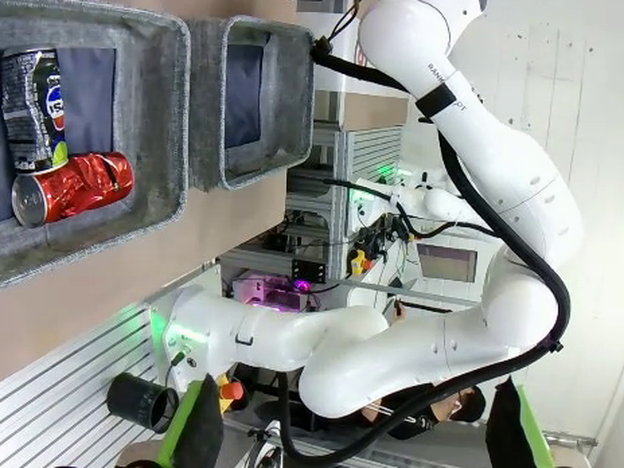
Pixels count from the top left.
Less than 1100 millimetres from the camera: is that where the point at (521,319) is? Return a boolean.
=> true
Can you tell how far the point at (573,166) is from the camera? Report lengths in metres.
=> 2.980 metres
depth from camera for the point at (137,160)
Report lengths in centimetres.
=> 53.6 centimetres
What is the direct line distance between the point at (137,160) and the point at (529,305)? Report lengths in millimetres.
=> 496 millimetres
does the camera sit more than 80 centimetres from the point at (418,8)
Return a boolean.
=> false
